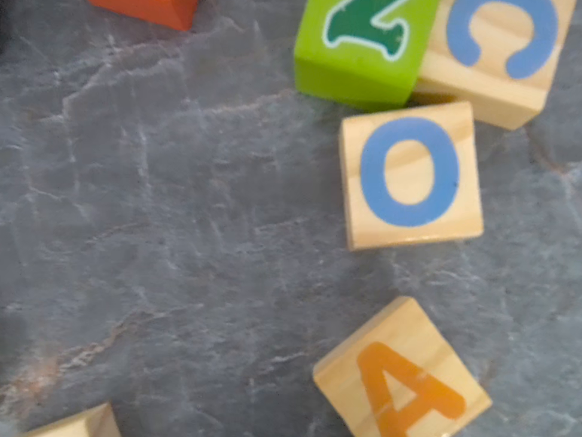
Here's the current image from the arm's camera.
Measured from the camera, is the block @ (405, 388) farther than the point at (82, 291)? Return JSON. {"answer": false}
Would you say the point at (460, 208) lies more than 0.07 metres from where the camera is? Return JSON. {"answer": true}
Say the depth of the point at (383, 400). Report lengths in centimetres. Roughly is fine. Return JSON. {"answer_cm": 9}
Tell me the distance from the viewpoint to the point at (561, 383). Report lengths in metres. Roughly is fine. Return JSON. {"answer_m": 0.11}
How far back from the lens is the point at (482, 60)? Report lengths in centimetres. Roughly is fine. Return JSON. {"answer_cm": 10}
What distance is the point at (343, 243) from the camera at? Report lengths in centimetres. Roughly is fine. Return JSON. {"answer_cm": 11}
